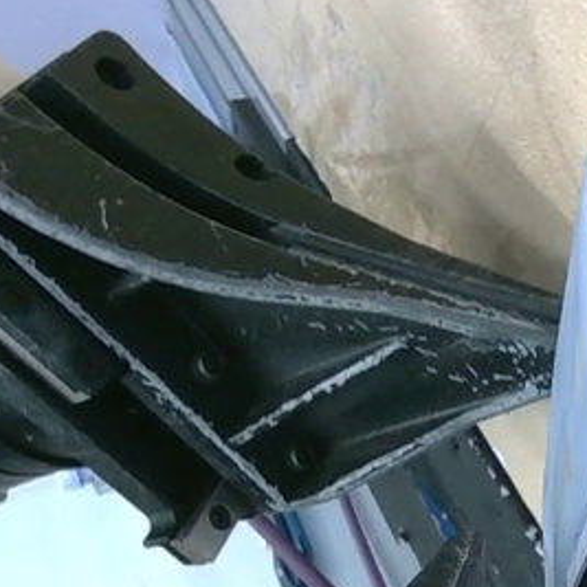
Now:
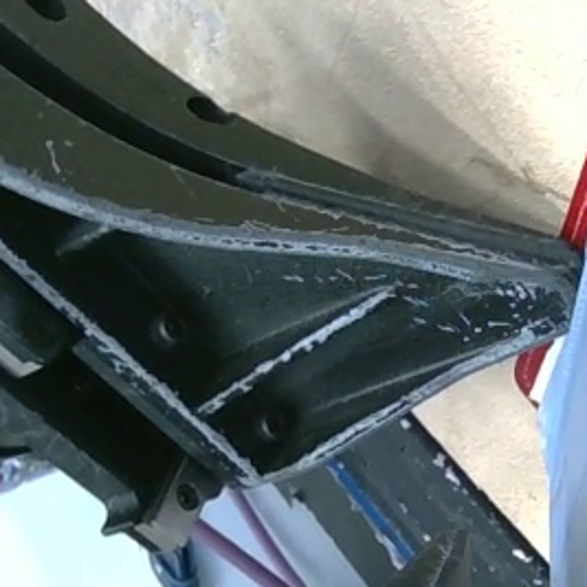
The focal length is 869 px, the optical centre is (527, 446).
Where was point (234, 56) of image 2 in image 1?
[388, 124]
